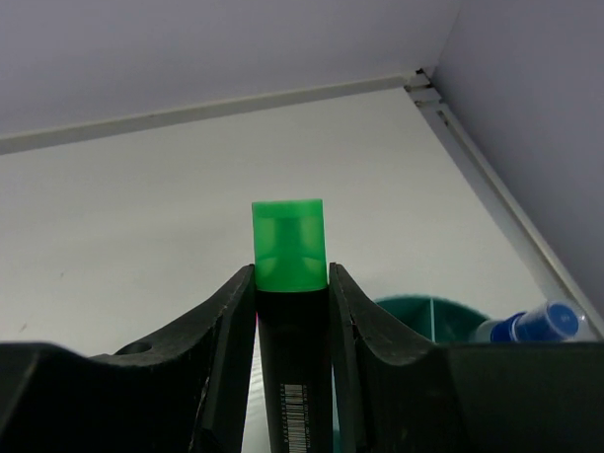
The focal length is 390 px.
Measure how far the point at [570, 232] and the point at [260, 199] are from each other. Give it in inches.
roughly 11.8 inches
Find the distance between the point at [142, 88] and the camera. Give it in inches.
roughly 15.6 inches
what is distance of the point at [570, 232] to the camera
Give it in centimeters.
roughly 37.0 centimeters
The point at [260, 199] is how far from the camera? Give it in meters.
roughly 0.364 meters
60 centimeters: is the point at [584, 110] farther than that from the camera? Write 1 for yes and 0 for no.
0
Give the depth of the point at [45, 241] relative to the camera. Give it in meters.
roughly 0.323 meters
